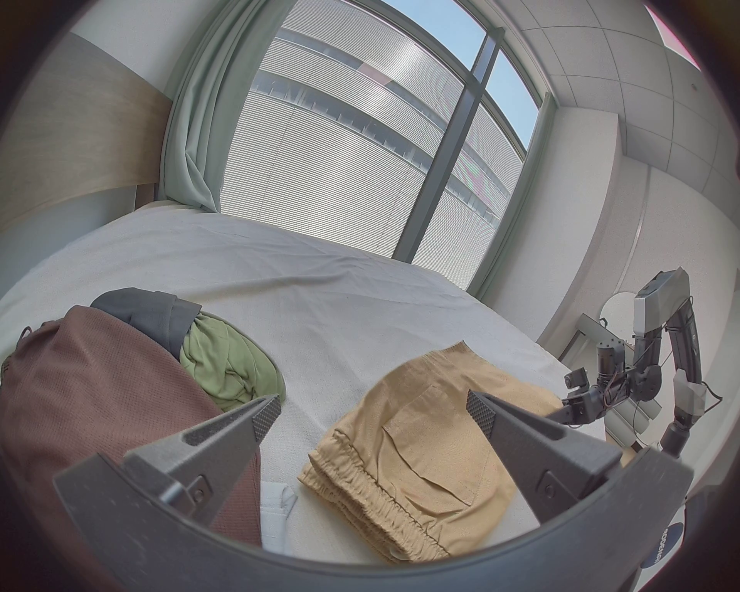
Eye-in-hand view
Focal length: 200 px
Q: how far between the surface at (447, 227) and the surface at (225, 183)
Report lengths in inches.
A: 61.8 in
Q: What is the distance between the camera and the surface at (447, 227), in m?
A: 1.554 m
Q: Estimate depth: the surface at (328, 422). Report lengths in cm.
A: 20.2 cm
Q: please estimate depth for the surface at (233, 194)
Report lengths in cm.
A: 82.5 cm
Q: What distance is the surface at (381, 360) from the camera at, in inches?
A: 13.4 in
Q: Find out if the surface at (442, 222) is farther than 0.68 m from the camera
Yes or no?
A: yes
